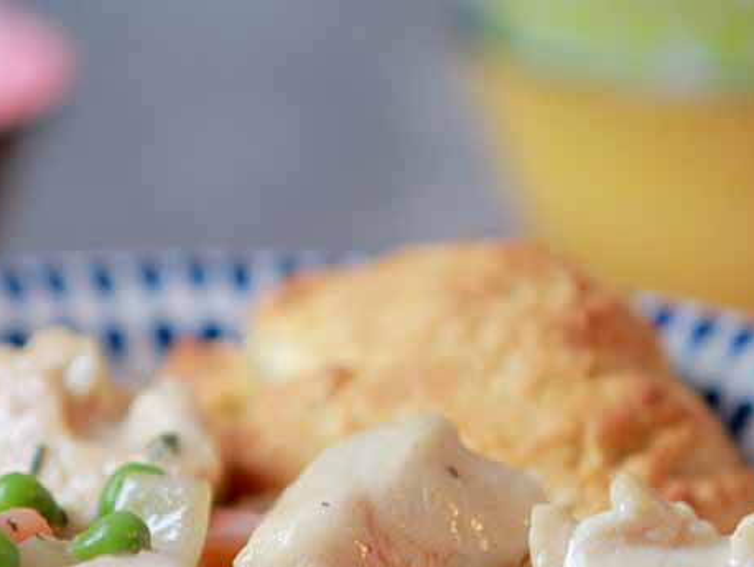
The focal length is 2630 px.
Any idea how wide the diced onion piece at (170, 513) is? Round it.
Around 1 centimetre.

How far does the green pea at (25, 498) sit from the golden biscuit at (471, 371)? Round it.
Around 7 centimetres.

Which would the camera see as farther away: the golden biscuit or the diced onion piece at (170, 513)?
The golden biscuit.

